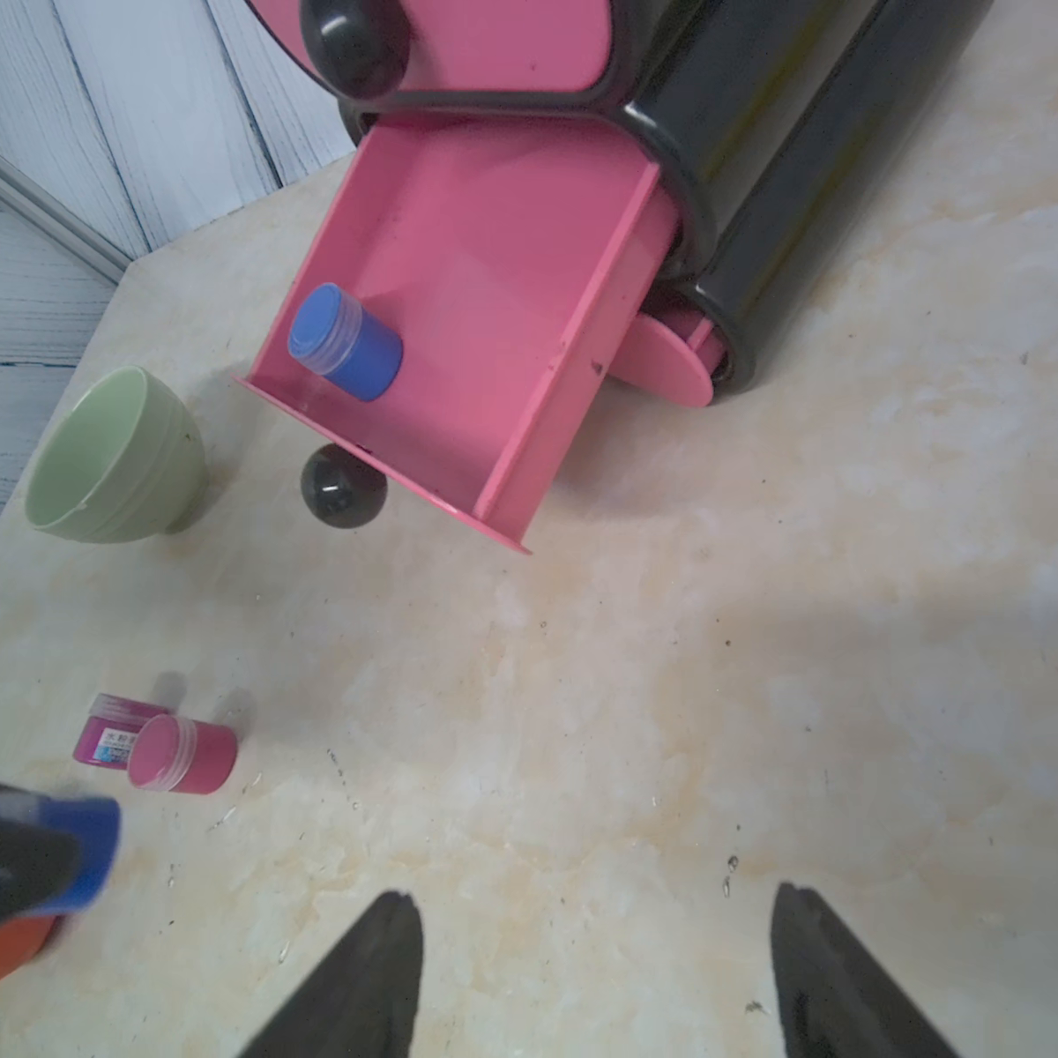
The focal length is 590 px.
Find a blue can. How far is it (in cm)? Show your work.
Pixel: (341, 343)
Edges: (323, 377), (366, 312)
Size in the image = √((366 − 323)² + (377 − 312)²) = 78 px
Actual size ≈ 2.9 cm
Distance from the camera = focal length × actual size / size in the image = 590 × 2.9 / 78 = 21.9 cm
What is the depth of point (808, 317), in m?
0.249
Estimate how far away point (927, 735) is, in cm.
17.9
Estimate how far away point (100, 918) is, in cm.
30.1
